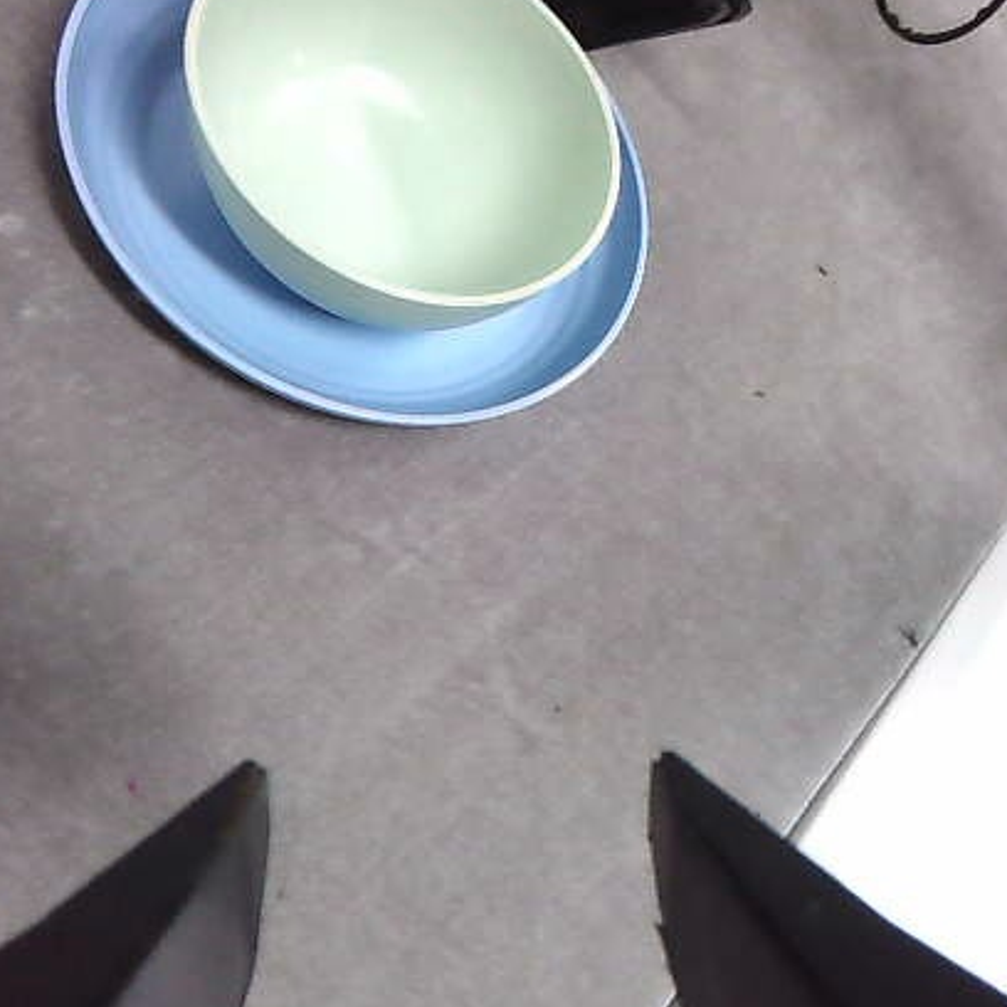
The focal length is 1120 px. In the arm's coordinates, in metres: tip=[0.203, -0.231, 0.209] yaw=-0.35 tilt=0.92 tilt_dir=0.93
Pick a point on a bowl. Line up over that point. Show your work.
Bowl: at (408, 149)
Going straight down, the gripper lands at: (208, 989)
Gap right in the image ≈ 0.040 m
Gap up in the image ≈ 0.281 m
Image right, in the arm's axes = (cos(yaw), sin(yaw)) = (cos(-0.35), sin(-0.35)) = (0.939, -0.343)
Image up, in the arm's axes = (-sin(yaw), cos(yaw)) = (0.343, 0.939)
Move = gap right * image right + gap up * image up = 0.040 * (0.939, -0.343) + 0.281 * (0.343, 0.939) = (0.134, 0.250) m
New position = tip + move = (0.203, -0.231) + (0.134, 0.250) = (0.337, 0.019) m
Distance to move = sqrt(0.134^2 + 0.250^2) = 0.284 m
Lined up already (within 0.02 m)? 0.284 >= 0.02, so no
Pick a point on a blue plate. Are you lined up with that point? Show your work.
Blue plate: at (124, 112)
Going straight down, the gripper lands at: (208, 989)
Gap right in the image ≈ -0.056 m
Gap up in the image ≈ 0.251 m
Image right, in the arm's axes = (cos(yaw), sin(yaw)) = (cos(-0.35), sin(-0.35)) = (0.939, -0.343)
Image up, in the arm's axes = (-sin(yaw), cos(yaw)) = (0.343, 0.939)
Move = gap right * image right + gap up * image up = -0.056 * (0.939, -0.343) + 0.251 * (0.343, 0.939) = (0.034, 0.255) m
New position = tip + move = (0.203, -0.231) + (0.034, 0.255) = (0.237, 0.024) m
Distance to move = sqrt(0.034^2 + 0.255^2) = 0.257 m
Lined up (within 0.02 m)? 0.257 >= 0.02, so no
